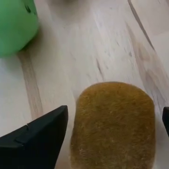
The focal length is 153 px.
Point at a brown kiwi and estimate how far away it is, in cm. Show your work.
Pixel: (113, 124)
Edge pixels: (74, 125), (155, 125)
Size in the image = 155 - 74 = 81 px
Real size ~ 4.8 cm
Depth = focal length * real size / size in the image = 153 * 4.8 / 81 = 9.1 cm
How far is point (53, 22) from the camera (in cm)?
16.6
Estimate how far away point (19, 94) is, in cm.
14.9
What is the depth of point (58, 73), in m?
0.15
